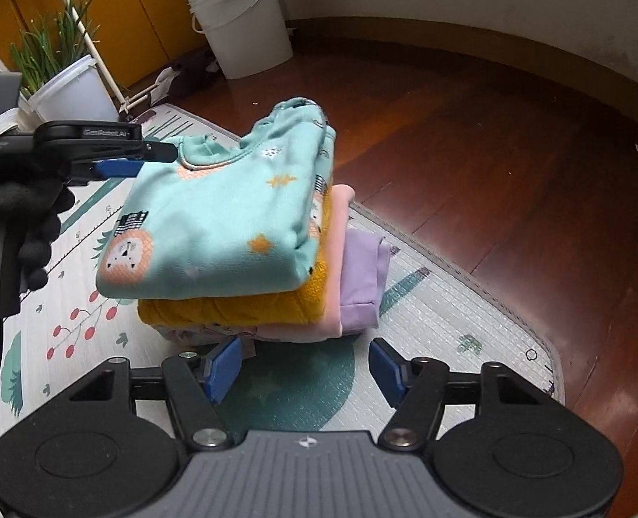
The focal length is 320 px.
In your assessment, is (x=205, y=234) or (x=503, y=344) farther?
(x=503, y=344)

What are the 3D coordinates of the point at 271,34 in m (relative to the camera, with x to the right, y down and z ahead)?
(-0.159, -0.806, 0.948)

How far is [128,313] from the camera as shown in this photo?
15.87 inches

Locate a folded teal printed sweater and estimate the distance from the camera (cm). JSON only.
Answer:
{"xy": [222, 216], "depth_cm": 20.5}

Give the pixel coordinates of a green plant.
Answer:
(48, 52)

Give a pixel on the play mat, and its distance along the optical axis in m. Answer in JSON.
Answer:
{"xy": [441, 312], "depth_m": 0.303}

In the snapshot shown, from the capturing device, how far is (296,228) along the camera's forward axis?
19.3 centimetres

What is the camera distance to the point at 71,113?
872 millimetres

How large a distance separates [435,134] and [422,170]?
114 millimetres

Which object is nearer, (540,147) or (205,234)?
(205,234)

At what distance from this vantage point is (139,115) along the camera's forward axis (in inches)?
43.25

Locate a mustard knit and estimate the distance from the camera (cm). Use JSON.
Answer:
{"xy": [240, 307], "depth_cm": 21.8}

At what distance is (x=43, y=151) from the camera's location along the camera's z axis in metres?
0.158

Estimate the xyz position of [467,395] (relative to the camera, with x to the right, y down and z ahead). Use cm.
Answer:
(4.3, 3.9, 8.1)

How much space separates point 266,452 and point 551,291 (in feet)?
1.134

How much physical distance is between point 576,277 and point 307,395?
320mm

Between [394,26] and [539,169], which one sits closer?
[539,169]

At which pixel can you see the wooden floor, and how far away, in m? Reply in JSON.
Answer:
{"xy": [485, 146], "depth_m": 0.462}

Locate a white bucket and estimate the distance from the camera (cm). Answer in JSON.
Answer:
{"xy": [244, 23], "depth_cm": 87.5}

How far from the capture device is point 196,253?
0.193 m

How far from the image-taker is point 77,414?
0.050 meters

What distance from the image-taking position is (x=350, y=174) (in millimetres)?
482

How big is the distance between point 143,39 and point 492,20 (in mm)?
1435
